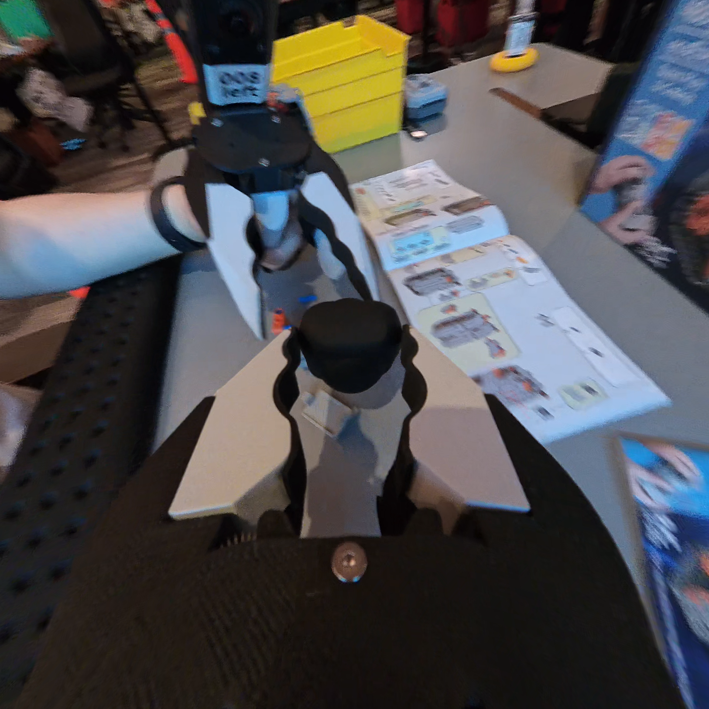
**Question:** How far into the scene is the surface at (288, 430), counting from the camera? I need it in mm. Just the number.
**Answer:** 80

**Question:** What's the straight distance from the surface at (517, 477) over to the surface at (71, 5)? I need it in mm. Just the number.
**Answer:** 3991

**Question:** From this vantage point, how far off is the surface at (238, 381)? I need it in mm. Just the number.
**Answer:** 98

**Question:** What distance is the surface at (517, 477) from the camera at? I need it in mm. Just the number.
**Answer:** 68

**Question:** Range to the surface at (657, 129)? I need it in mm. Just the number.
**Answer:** 207

